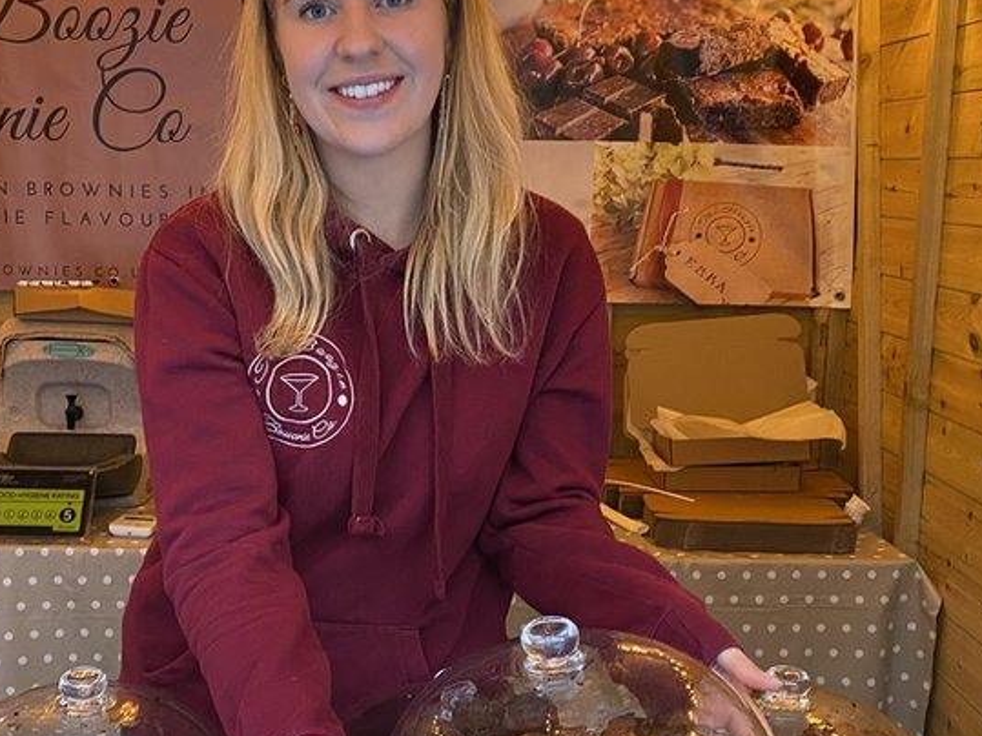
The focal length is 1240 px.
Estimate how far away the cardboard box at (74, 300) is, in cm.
299.4
